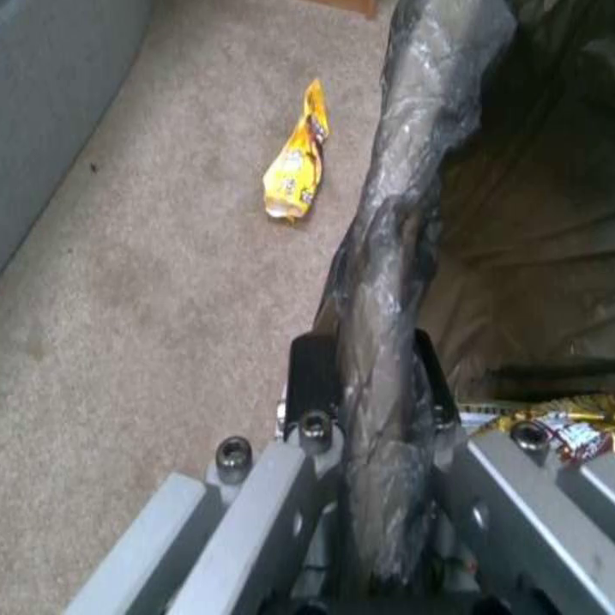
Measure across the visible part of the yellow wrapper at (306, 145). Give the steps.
Actual span ≈ 16.5 cm
Opposite edges: (276, 217), (324, 102)
Span in pixels = √((324 − 276)² + (217 − 102)²) = 125 px
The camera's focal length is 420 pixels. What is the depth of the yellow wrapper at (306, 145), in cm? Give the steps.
Distance = focal length × actual span / span in pixels = 420 × 16.5 / 125 = 55.4 cm
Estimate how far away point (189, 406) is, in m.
0.455
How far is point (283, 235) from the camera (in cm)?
56.4
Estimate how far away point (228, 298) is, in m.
0.517
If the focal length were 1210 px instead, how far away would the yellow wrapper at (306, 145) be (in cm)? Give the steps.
Distance = focal length × actual span / span in pixels = 1210 × 16.5 / 125 = 159.7 cm
